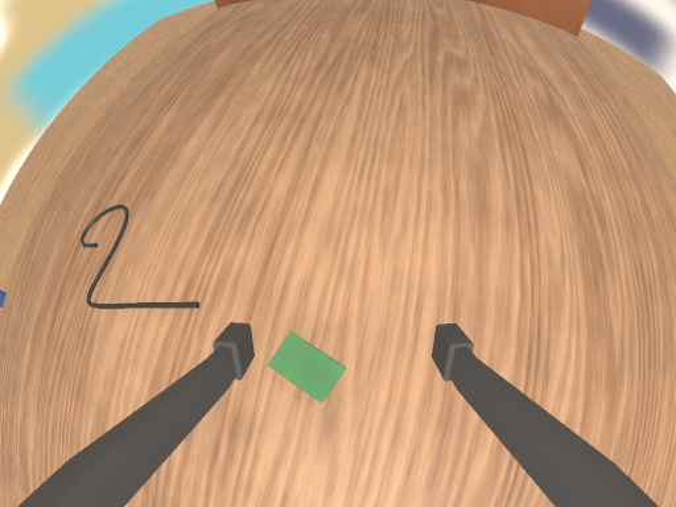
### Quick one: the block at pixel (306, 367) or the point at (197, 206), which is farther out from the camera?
the point at (197, 206)

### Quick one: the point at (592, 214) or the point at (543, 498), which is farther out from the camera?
the point at (592, 214)

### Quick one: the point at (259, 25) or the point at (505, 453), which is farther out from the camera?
the point at (259, 25)

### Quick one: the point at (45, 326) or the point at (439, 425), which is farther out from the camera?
the point at (45, 326)

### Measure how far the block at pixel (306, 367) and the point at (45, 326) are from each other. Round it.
roughly 0.39 m

